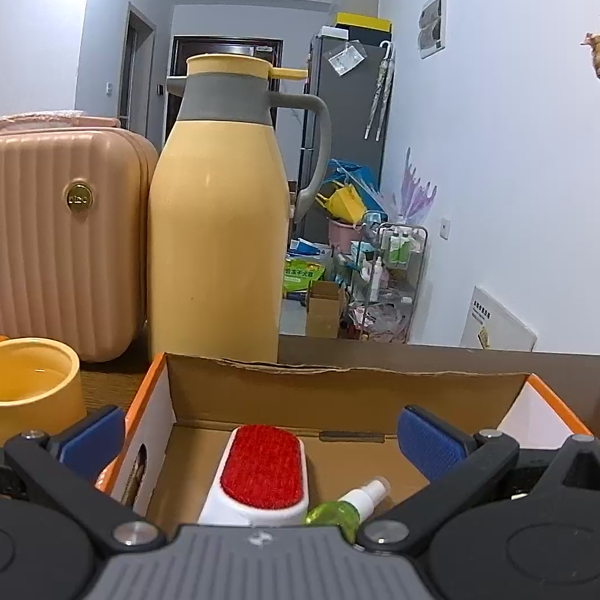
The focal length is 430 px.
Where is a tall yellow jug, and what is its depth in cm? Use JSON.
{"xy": [220, 219], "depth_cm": 36.6}
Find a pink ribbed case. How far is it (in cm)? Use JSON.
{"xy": [20, 242], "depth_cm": 35.9}
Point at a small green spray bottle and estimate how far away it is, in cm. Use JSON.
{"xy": [348, 506], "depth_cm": 24.3}
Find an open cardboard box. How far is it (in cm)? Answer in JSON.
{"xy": [339, 383], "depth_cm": 33.4}
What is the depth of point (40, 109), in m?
2.213
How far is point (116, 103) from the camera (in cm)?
291.1
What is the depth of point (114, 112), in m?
2.933
